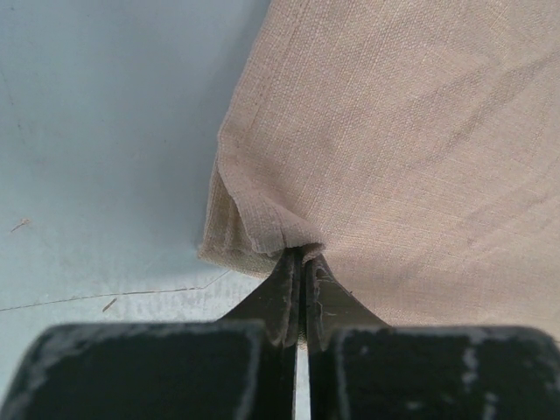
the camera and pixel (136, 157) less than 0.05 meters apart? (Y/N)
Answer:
N
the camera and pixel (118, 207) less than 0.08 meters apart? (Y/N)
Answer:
N
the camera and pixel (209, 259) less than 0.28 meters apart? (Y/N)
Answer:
Y
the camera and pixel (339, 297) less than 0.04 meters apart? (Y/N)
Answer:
N
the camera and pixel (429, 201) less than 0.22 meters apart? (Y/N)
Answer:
Y
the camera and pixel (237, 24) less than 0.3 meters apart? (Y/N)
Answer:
Y
